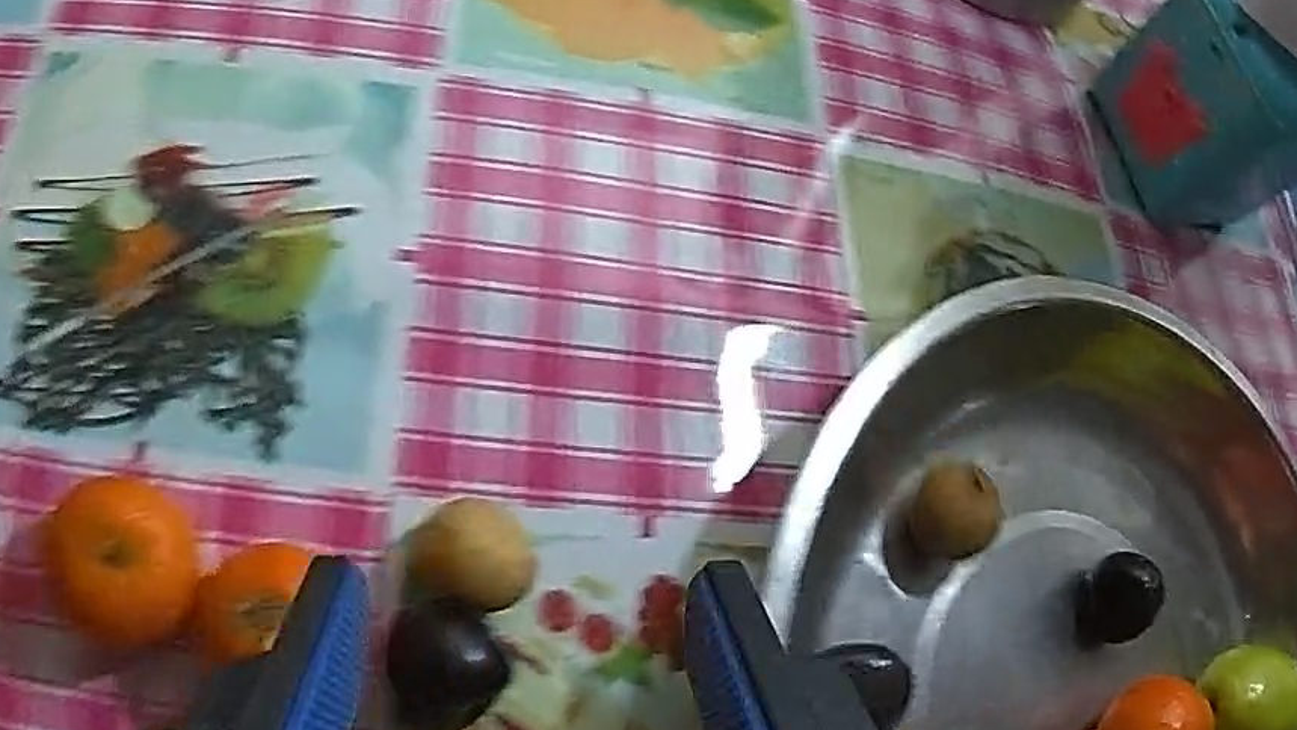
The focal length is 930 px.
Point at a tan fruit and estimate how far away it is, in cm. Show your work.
Position in the image: (473, 553)
Endpoints: (407, 539), (537, 567)
Span in pixels = sqrt((537 - 407)^2 + (567 - 539)^2) = 133 px
Real span ≈ 2.9 cm
Depth = focal length * real span / span in pixels = 930 * 2.9 / 133 = 20.3 cm
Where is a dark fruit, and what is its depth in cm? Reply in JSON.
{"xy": [443, 664], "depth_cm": 18.1}
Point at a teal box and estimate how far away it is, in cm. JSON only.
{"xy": [1213, 120], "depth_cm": 25.4}
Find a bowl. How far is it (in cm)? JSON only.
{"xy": [1273, 482], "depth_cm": 23.0}
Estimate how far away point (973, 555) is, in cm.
23.1
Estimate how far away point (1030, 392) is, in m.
0.24
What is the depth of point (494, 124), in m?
0.26
